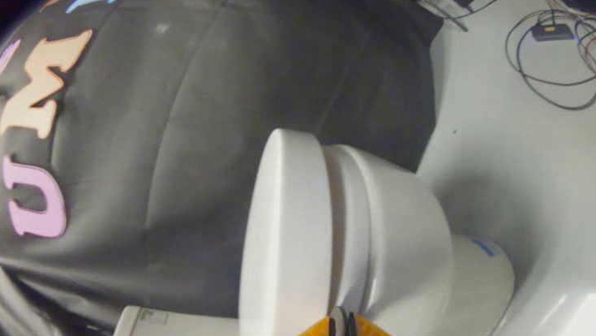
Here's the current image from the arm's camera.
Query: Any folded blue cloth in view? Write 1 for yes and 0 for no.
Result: 0
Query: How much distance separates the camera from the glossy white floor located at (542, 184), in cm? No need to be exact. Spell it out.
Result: thirty-three centimetres
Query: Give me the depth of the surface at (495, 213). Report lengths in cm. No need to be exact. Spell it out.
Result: forty-two centimetres
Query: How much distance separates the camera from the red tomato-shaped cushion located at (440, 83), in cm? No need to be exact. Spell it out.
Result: not in frame
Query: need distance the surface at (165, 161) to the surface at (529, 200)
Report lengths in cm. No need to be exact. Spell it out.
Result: eighty-one centimetres
